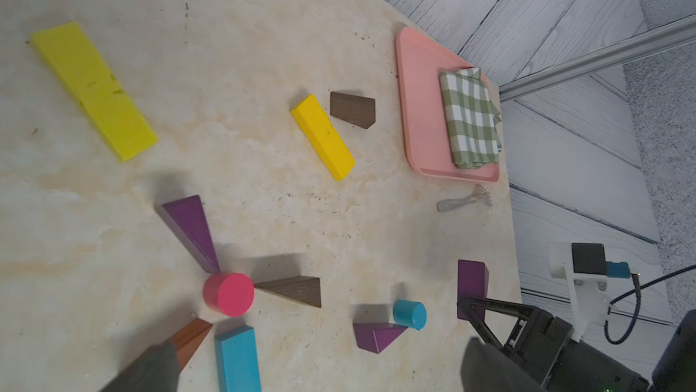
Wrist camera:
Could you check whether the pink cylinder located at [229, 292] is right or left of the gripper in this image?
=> Left
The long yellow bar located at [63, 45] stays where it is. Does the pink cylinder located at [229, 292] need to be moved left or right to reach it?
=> Left
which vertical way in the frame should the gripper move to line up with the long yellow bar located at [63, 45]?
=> Up
